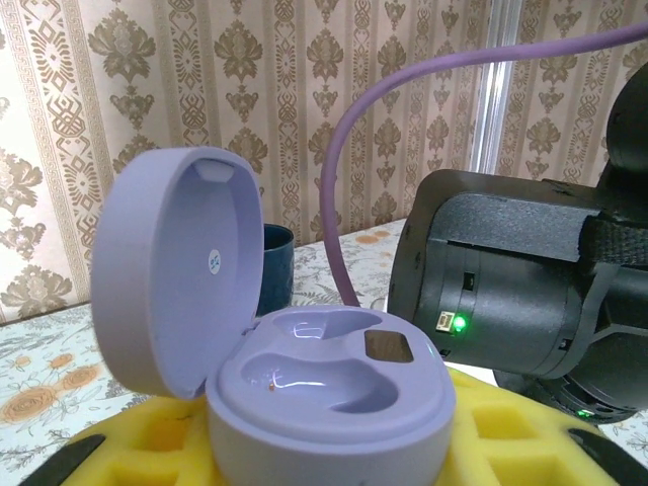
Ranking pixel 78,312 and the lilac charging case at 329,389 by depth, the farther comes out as pixel 78,312.
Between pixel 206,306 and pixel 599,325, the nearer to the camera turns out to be pixel 206,306.
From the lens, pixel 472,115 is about 85 centimetres away.
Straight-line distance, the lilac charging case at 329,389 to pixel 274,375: 1 centimetre.
